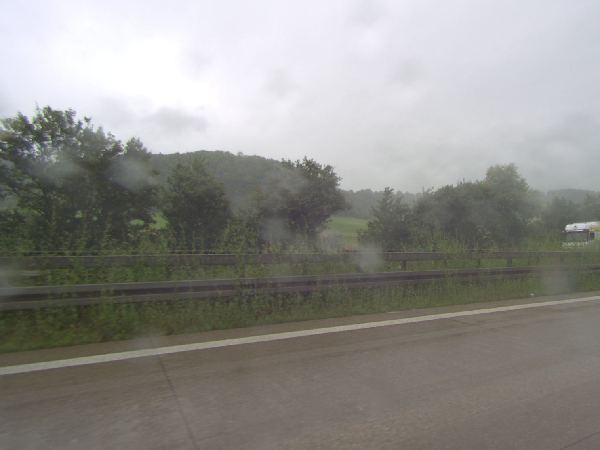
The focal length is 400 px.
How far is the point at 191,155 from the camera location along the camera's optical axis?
105ft

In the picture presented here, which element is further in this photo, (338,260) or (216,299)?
(338,260)

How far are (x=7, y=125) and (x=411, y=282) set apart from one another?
2599 centimetres

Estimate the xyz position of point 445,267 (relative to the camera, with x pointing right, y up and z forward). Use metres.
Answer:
(3.51, -0.98, 9.37)

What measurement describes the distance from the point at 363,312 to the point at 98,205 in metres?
26.5

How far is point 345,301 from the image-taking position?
7.79 metres

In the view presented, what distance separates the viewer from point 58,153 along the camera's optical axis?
81.5 feet

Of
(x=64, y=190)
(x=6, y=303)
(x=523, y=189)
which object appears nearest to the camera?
(x=6, y=303)

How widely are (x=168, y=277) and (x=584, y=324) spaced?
6.98 m

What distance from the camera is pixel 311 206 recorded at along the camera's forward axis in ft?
108

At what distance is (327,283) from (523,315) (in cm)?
381

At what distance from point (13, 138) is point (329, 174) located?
830 inches

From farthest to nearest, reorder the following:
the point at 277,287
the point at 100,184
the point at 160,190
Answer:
the point at 160,190 → the point at 100,184 → the point at 277,287

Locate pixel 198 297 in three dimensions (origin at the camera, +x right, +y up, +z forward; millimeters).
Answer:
(-1751, -1200, 6994)

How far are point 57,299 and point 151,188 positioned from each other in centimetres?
2431

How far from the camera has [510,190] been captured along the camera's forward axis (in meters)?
48.6

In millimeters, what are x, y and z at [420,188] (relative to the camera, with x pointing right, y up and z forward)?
(13459, 3876, 43864)

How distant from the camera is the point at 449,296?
351 inches

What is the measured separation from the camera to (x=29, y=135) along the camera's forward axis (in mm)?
23959

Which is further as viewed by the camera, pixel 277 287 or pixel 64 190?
pixel 64 190

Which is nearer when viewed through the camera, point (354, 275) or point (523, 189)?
point (354, 275)

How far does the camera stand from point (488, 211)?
44.2m

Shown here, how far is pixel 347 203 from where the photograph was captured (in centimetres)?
3475
